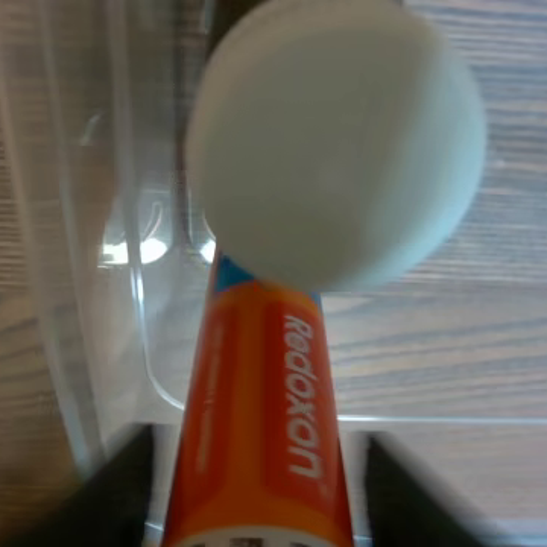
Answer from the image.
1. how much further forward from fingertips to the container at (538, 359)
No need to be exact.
0.11 m.
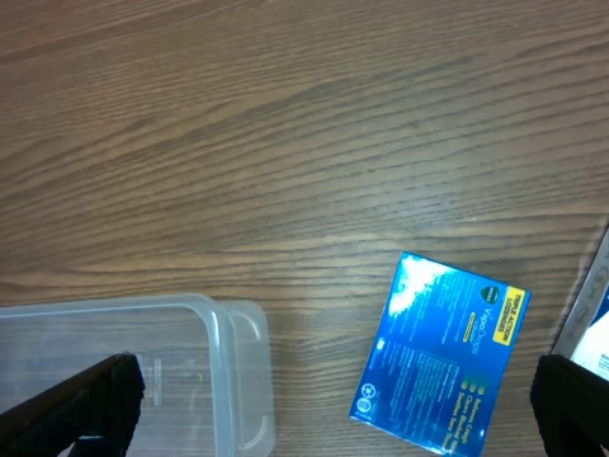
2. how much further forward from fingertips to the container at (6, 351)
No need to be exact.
0.20 m.
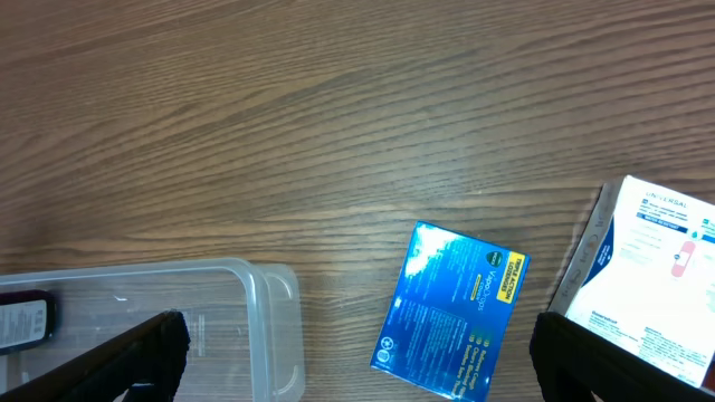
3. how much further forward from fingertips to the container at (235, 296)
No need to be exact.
0.18 m.
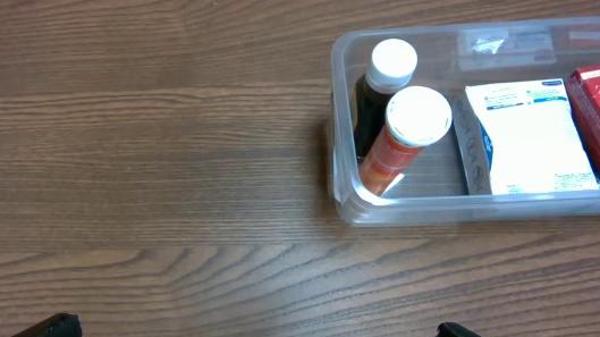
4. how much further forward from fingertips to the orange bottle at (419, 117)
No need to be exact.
0.13 m.
